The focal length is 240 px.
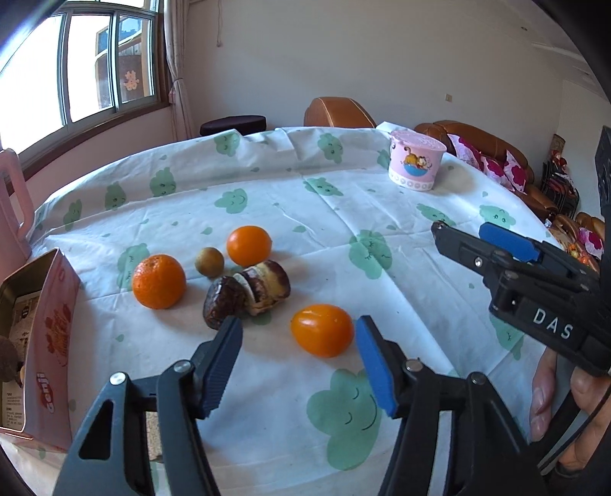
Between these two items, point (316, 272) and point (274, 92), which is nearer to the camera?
point (316, 272)

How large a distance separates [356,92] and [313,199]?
2393 millimetres

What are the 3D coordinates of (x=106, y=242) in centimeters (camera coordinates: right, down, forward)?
(-25.0, -2.4, 22.6)

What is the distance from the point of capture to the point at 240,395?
0.123m

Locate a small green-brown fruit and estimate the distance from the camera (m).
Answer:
(209, 260), 0.186 m

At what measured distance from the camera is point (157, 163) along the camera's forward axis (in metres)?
0.306

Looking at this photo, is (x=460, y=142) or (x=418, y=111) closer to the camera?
(x=460, y=142)

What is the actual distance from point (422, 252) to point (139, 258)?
30.2 cm

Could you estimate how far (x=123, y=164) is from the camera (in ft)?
0.967

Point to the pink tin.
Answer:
(38, 305)

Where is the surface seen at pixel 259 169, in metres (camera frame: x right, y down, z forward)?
(-0.061, -0.145, 0.344)

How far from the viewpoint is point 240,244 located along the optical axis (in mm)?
191

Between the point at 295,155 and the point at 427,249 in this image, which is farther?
the point at 295,155

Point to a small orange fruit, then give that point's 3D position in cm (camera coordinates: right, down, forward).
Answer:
[322,335], at (1.4, 4.3, 13.1)

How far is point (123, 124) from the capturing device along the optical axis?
1.104 m

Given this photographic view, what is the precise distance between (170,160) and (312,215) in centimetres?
25.3

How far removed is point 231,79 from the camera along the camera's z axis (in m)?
1.759

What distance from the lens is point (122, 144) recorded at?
3.773ft

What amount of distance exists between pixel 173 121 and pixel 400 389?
2487 mm

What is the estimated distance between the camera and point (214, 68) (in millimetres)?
1641
